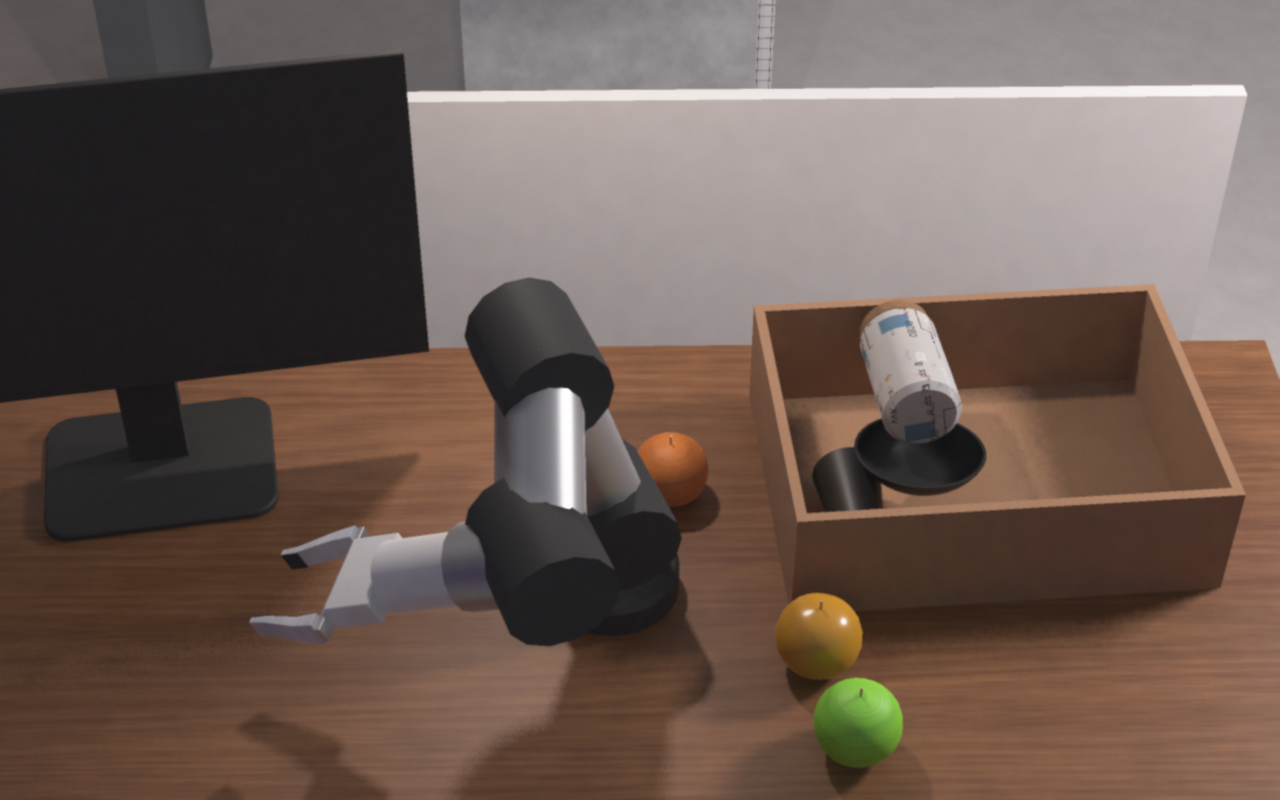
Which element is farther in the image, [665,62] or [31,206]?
[665,62]

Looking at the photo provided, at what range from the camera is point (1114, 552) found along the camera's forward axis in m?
1.879

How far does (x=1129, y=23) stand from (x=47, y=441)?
2700 mm

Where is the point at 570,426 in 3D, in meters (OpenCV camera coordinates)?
(-0.055, 0.021, 1.660)

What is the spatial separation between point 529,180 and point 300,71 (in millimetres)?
593

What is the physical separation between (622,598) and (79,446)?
58.1 centimetres

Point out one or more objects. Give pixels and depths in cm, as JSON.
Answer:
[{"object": "bowl", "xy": [920, 460], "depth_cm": 197.4}]

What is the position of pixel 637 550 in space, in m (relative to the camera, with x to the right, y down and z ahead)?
(-0.002, 0.132, 1.823)

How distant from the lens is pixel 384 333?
1972 millimetres

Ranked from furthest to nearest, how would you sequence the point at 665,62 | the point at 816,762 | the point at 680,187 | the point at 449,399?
the point at 665,62, the point at 680,187, the point at 449,399, the point at 816,762

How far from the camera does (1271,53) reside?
13.257 ft

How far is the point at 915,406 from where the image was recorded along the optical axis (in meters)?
1.922

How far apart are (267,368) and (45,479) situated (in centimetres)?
25.0

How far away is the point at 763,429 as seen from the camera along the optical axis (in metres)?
2.019

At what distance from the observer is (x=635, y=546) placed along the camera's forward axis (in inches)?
71.61

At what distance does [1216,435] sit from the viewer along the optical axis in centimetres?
190.2

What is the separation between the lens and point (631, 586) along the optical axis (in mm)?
1851

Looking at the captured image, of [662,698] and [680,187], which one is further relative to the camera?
[680,187]
